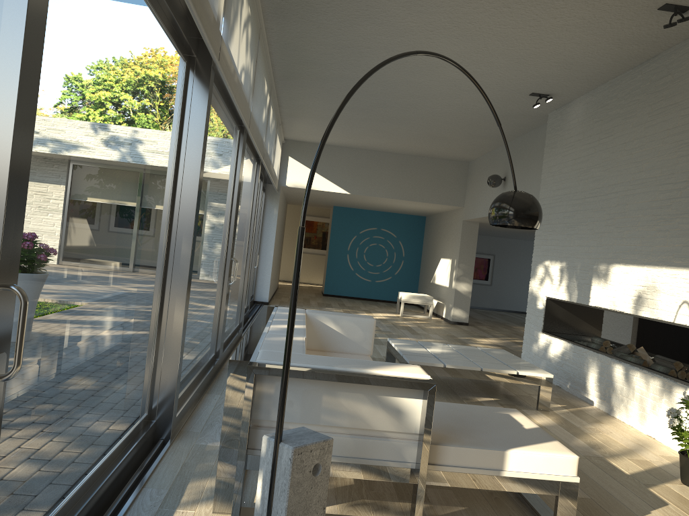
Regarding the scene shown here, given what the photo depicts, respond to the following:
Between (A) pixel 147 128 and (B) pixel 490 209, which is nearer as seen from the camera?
(A) pixel 147 128

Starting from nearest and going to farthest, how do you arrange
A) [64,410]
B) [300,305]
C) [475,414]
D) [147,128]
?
1. [64,410]
2. [147,128]
3. [475,414]
4. [300,305]

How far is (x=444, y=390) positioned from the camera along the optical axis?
5313 millimetres

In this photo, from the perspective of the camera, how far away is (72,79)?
1766mm

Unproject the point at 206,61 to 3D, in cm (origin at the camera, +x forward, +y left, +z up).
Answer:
(325, 75, 103)

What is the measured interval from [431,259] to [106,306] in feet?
37.7

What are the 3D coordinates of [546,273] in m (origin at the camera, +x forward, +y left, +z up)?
(6.69, -2.27, -0.26)

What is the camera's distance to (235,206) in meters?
5.07

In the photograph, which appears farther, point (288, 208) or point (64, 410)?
point (288, 208)

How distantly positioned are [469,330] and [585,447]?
6.37m

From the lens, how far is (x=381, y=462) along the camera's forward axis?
251 cm

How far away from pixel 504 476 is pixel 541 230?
16.0ft

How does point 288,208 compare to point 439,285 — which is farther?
point 288,208

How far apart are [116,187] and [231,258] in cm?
286

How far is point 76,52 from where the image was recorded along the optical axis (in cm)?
177

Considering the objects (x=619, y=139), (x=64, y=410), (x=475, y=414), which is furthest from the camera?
(x=619, y=139)

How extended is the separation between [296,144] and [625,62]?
261 inches

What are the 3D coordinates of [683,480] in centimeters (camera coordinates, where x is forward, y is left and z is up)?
(348, -198, -135)

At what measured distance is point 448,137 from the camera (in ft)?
30.0

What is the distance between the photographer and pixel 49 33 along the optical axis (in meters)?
1.59

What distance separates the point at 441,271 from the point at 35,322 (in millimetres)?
11099

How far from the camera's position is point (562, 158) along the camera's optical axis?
6.61 m

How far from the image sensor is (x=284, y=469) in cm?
198
